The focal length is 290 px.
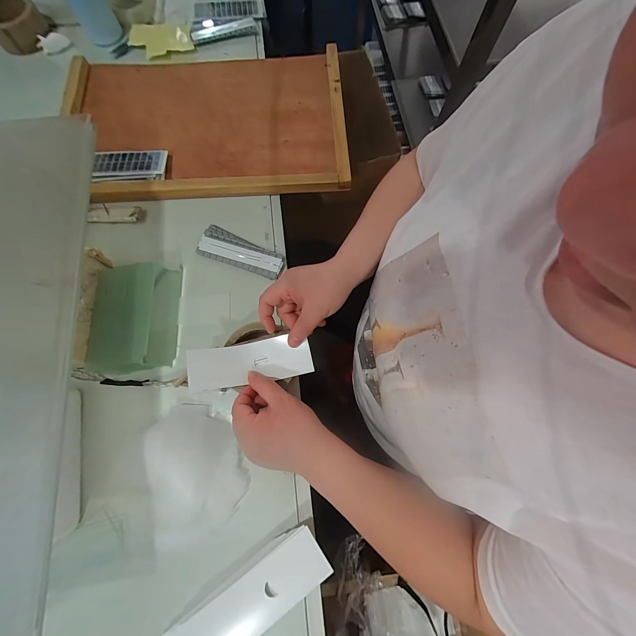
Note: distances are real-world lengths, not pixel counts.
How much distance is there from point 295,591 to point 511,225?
1.324 ft

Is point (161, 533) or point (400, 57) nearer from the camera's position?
point (161, 533)

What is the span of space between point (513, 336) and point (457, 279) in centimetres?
6.4

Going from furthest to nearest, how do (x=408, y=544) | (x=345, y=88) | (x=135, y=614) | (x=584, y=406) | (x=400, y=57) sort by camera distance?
1. (x=400, y=57)
2. (x=345, y=88)
3. (x=135, y=614)
4. (x=408, y=544)
5. (x=584, y=406)

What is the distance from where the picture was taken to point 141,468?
0.365 meters

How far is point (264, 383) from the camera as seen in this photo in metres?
0.330

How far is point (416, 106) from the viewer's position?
3.238 ft

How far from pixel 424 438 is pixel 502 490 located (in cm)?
6.5

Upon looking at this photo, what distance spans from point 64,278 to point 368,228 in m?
0.338

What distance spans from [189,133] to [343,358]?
1.728 feet

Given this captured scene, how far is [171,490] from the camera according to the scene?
1.163 ft

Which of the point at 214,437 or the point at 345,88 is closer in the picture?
the point at 214,437

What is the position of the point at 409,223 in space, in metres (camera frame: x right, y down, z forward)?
(0.098, -0.101, 0.315)

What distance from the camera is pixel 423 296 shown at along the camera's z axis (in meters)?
0.278

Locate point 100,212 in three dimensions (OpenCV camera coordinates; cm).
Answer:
(-33.7, -16.4, 45.4)

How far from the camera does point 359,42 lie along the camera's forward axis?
1389 millimetres

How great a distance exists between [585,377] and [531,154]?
0.152m

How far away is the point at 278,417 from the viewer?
300 mm

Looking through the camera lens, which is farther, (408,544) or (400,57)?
(400,57)

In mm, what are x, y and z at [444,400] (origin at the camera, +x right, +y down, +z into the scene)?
(105, 69, 245)

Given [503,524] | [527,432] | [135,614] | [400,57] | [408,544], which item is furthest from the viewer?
[400,57]

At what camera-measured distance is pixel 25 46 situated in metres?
0.544

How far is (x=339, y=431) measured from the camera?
2.044 ft
